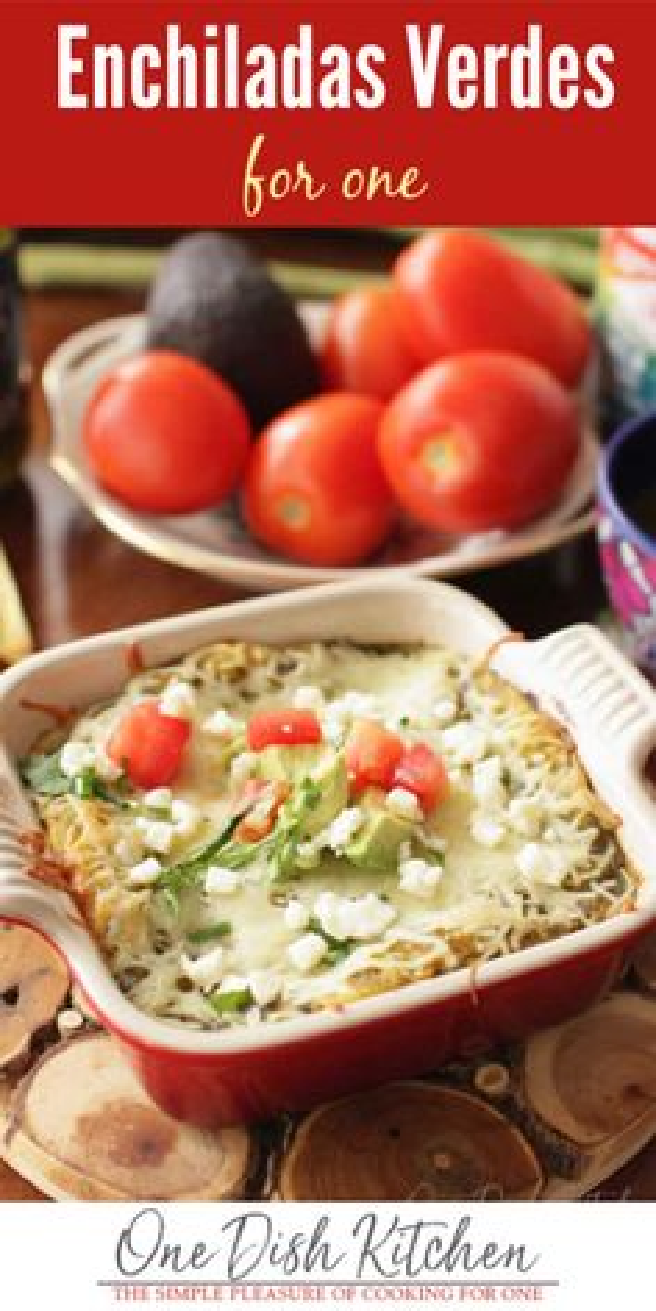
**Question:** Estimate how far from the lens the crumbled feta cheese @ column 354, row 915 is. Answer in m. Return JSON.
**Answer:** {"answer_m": 0.693}

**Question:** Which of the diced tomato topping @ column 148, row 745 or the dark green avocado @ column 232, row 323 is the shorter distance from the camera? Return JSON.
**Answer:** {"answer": "diced tomato topping"}

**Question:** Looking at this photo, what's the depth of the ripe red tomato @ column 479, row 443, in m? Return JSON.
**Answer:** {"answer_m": 0.866}

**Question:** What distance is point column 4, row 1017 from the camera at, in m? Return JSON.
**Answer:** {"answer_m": 0.727}

